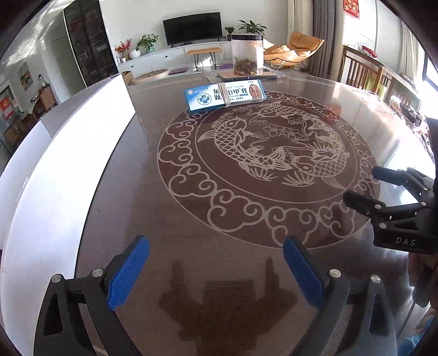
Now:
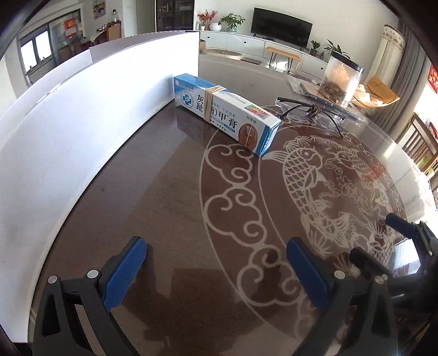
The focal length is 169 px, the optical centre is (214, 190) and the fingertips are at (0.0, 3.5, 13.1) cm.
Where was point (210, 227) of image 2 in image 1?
[177, 196]
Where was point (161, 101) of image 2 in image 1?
[115, 138]
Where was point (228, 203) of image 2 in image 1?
[183, 177]
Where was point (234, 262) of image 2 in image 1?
[201, 210]
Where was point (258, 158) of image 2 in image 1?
[194, 143]
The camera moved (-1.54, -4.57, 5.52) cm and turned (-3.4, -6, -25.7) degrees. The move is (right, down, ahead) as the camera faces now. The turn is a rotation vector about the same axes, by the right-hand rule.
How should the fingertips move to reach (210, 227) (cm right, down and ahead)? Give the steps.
Same point in image 1: (177, 196)
Lens distortion: small
Without the rotation = (177, 196) rotated by (3.4, 6, 25.7) degrees = (198, 174)
Shift in y = 174 - 227 = -53 px
Pixels from centre = 174 - 190 = -16 px
Depth = (focal length × move down - pixels from centre × move ahead) / shift = (169 × (-4.57) - (-16) × 5.52) / (-53) = (-772.33 - (-88.32)) / (-53) = -684.01 / (-53) = 12.9 cm
Right of the camera = (x - centre x) × depth / focal length = (210 - 214) × 12.9 / 169 = -0.3 cm
Down from the camera = (y - centre y) × depth / focal length = (227 - 190) × 12.9 / 169 = 2.8 cm
Offset = (right, down, depth) - fingertips = (-0.3, 2.8, 12.9) - (0.0, 3.5, 13.1) = (-0.3, -0.7, -0.2) cm
Between the fingers? yes
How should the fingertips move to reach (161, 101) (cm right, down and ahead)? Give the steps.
Same point in image 1: (115, 138)
Lens distortion: too large to triangulate
Depth ≈ 19.1 cm
Right of the camera ≈ -7.0 cm
Down from the camera ≈ -11.6 cm
Offset = (right, down, depth) - fingertips = (-7.0, -11.6, 19.1) - (0.0, 3.5, 13.1) = (-7.0, -15.1, 6.0) cm
Between the fingers? no
